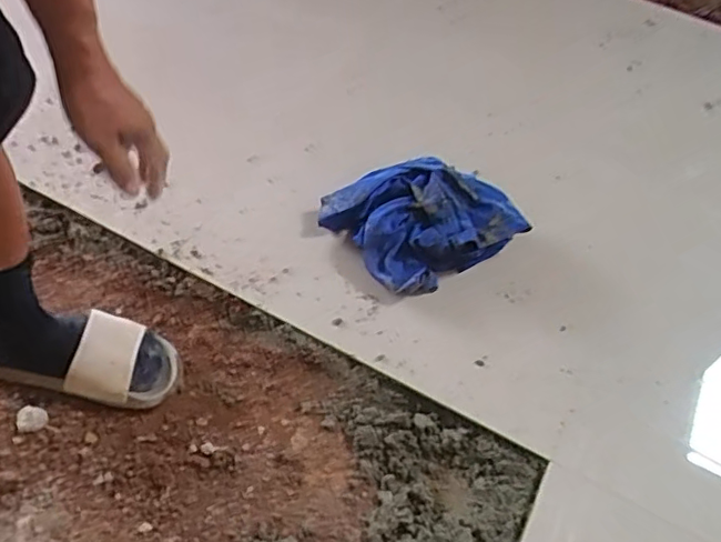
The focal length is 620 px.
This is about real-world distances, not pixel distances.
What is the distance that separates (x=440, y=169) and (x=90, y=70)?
1.895 feet

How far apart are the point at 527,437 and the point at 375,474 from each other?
0.201 m

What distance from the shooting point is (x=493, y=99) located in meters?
1.433

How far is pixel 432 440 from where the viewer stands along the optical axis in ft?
2.666

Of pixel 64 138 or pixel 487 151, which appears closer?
pixel 64 138

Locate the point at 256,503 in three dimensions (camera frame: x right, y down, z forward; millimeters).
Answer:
(-126, 282, 757)

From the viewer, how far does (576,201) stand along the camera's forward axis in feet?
4.562

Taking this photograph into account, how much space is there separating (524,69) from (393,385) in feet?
3.159

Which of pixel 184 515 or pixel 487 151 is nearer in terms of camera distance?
pixel 184 515

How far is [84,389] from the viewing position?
0.793 meters

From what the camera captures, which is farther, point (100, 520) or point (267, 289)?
point (267, 289)

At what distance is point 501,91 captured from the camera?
1.441m

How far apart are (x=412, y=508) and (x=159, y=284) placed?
47.4 centimetres

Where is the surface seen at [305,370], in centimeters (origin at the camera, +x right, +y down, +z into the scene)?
(-7.6, 13.7, 86.2)

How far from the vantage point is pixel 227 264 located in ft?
3.047

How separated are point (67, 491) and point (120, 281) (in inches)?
11.81

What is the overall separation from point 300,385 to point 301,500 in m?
0.152

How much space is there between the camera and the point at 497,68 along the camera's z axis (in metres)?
1.455

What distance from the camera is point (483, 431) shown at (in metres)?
0.812

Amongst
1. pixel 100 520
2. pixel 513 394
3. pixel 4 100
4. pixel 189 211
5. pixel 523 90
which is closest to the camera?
pixel 4 100

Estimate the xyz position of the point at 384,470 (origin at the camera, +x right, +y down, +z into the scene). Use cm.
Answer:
(3.0, 25.1, 78.8)

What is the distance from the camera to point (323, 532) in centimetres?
73.9

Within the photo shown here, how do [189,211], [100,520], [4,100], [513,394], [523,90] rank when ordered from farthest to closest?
[523,90]
[189,211]
[513,394]
[100,520]
[4,100]
